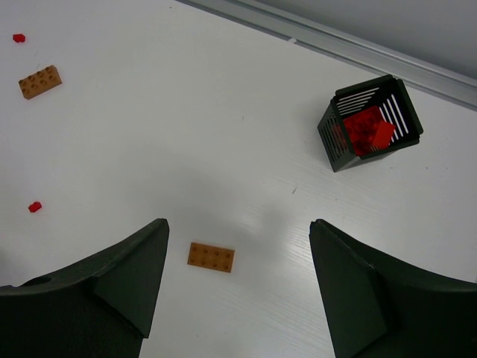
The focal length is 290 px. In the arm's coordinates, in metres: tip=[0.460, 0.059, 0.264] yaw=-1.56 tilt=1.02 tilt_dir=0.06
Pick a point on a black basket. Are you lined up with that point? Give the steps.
Black basket: at (384, 92)
Going straight down, the gripper lands at: (257, 229)
Offset right in the image ≈ 0.164 m
Offset up in the image ≈ 0.164 m
Image right, in the arm's axes = (cos(yaw), sin(yaw)) = (cos(-1.56), sin(-1.56)) = (0.011, -1.000)
Image up, in the arm's axes = (-sin(yaw), cos(yaw)) = (1.000, 0.011)
Move = offset right × image right + offset up × image up = 0.164 × (0.011, -1.000) + 0.164 × (1.000, 0.011) = (0.166, -0.162) m
New position = tip + move = (0.460, 0.059) + (0.166, -0.162) = (0.626, -0.103) m
Distance to move = √(0.166² + (-0.162)²) = 0.232 m
Lined up (within 0.02 m)? 0.232 ≥ 0.02, so no
